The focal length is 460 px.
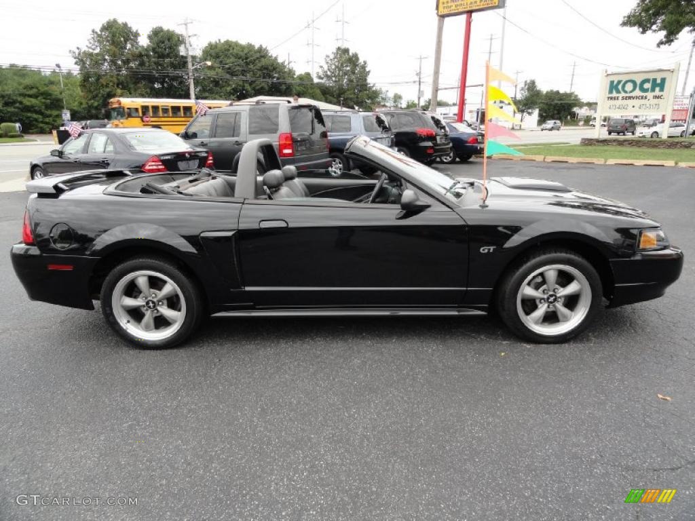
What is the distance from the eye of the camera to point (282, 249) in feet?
10.6

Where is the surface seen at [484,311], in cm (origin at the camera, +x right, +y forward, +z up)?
(99, 334, -36)

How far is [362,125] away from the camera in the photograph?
41.0 feet

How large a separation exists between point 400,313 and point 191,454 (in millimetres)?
1623

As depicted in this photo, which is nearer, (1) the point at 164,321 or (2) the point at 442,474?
(2) the point at 442,474

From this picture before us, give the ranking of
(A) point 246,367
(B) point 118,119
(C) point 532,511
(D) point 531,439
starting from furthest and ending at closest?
1. (B) point 118,119
2. (A) point 246,367
3. (D) point 531,439
4. (C) point 532,511

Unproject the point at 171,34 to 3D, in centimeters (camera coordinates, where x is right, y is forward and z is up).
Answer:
(-2276, 5997, 2924)

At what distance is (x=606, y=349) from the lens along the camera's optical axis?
10.7 ft

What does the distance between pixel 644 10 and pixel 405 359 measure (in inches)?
1154

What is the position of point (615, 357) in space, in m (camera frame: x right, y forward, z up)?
(1.81, 3.13, -0.66)

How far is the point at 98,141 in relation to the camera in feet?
31.0

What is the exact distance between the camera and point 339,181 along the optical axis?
441 centimetres

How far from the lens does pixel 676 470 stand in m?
2.11

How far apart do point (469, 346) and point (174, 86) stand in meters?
66.5

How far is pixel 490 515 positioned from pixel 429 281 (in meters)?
1.61

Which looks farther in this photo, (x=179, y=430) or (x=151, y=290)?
(x=151, y=290)

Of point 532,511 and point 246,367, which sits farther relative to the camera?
point 246,367

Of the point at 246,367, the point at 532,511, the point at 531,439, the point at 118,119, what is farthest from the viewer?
the point at 118,119

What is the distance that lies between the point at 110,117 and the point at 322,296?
35.3 metres

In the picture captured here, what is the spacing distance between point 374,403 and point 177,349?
5.16 ft

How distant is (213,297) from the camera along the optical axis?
332cm

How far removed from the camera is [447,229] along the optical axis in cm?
316

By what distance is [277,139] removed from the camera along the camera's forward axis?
363 inches
